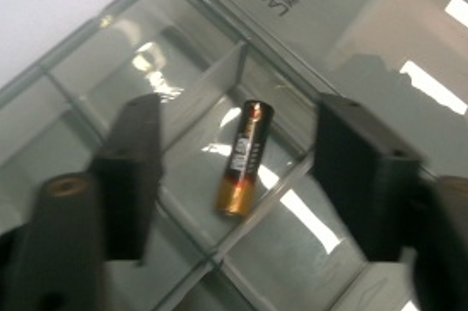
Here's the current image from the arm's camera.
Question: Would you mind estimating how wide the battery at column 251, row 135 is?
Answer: 1.3 centimeters

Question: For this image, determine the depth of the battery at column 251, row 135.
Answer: 15.7 centimeters

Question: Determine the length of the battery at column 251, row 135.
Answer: 4.9 centimeters

